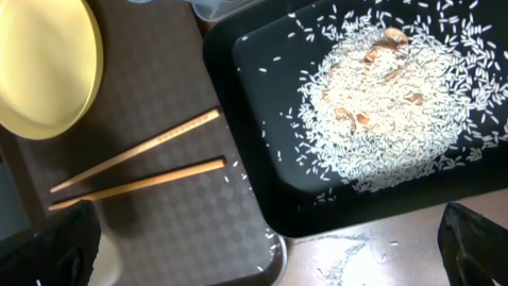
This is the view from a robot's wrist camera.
Q1. From the wrist camera view, is the thin wooden chopstick at pixel column 207, row 117 on the gripper's left side? Answer yes or no.
A1. yes

Q2. Estimate how much forward motion is left before the fingertips draw level with the thin wooden chopstick at pixel column 207, row 117. (in millimeters)
A2. 223

